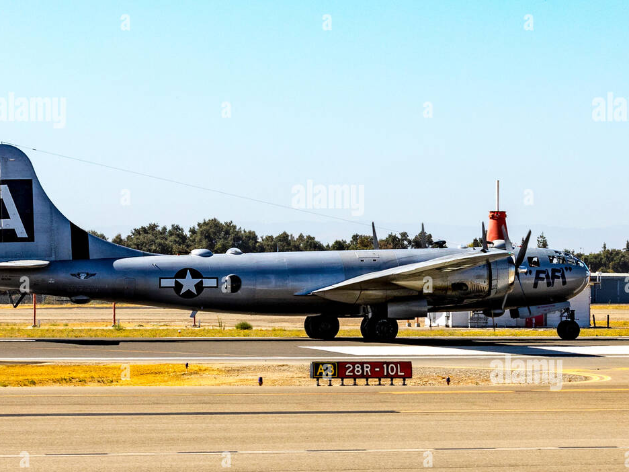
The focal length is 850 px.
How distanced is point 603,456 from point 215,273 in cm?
2890

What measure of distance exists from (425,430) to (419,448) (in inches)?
70.0

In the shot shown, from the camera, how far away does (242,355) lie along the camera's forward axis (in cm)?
3296

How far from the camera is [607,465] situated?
12546mm

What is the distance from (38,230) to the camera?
4033cm

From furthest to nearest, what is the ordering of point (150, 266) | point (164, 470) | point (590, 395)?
point (150, 266) → point (590, 395) → point (164, 470)

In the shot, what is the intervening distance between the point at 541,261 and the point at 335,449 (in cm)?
3269

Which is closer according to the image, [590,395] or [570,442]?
[570,442]

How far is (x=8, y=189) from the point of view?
40655 millimetres

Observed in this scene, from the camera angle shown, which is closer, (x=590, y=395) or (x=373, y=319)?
(x=590, y=395)

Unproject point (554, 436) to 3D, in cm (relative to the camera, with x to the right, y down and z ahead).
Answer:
(422, 353, 1502)

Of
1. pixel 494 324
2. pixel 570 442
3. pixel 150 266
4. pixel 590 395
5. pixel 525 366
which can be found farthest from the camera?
pixel 494 324

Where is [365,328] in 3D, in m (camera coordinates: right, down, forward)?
(2.52, 4.58, 42.35)

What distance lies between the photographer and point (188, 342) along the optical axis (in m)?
40.1

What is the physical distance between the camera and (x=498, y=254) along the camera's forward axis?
4003 cm

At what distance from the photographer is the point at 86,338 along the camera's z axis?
145ft

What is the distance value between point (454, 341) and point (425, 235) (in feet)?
19.1

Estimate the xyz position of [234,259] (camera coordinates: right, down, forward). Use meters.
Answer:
(-3.87, 1.16, 41.67)

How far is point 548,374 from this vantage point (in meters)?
26.4

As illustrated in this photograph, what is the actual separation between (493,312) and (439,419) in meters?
27.8

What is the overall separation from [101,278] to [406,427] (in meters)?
26.1

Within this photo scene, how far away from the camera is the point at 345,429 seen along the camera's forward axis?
1586 cm

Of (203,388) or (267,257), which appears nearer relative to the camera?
(203,388)
